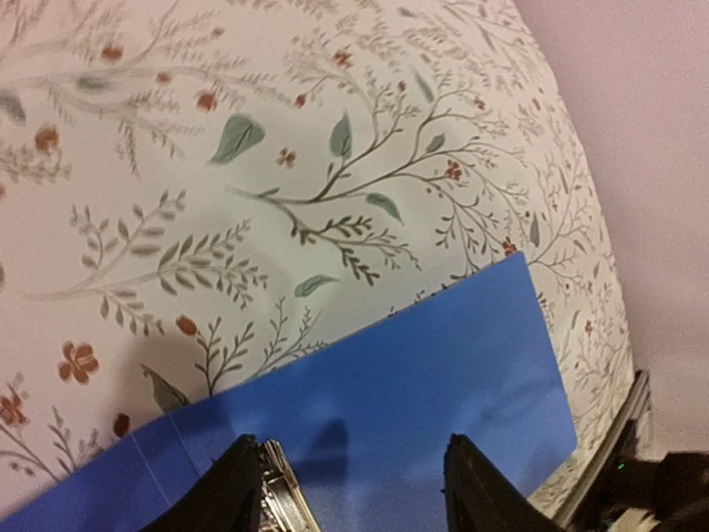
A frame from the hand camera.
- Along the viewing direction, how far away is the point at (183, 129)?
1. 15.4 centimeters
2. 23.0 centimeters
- 1.
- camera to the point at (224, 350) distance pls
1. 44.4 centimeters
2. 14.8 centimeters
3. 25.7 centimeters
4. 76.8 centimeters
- 2.
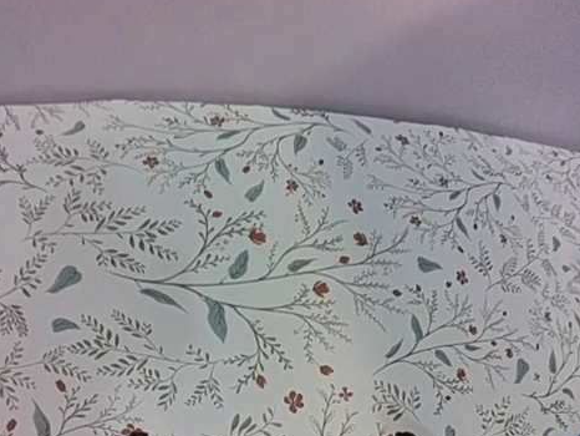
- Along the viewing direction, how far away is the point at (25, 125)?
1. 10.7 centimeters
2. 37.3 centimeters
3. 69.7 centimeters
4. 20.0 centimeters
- 2.
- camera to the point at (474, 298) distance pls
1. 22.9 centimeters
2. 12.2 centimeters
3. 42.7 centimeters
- 3.
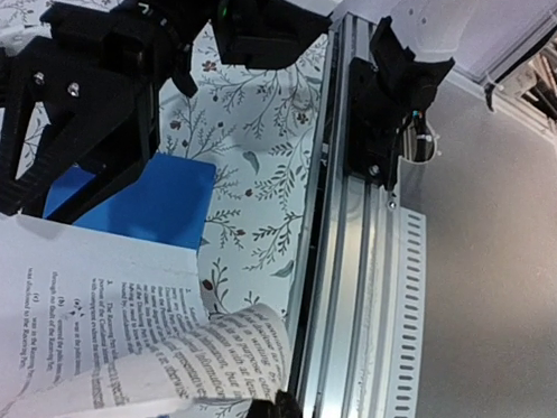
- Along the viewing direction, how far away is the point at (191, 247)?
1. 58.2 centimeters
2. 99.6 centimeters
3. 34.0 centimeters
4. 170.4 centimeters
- 3.
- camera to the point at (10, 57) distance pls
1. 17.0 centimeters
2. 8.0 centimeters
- 1.
